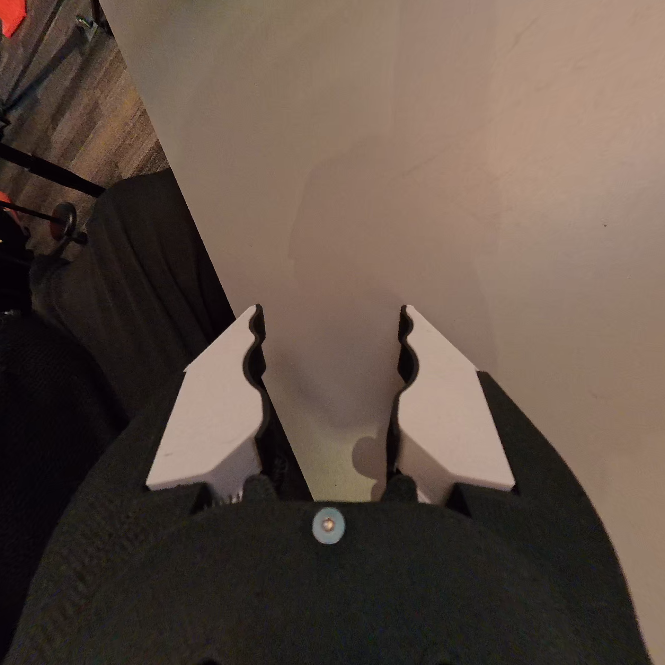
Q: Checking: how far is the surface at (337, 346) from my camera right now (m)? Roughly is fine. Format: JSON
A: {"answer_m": 0.17}
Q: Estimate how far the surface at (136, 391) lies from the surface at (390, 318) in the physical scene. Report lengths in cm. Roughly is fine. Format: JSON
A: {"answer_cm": 23}
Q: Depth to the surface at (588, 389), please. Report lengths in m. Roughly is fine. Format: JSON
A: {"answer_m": 0.12}
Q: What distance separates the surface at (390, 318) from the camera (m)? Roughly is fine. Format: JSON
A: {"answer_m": 0.16}
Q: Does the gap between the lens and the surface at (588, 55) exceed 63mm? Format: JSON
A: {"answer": true}
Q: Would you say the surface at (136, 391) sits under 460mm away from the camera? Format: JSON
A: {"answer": true}
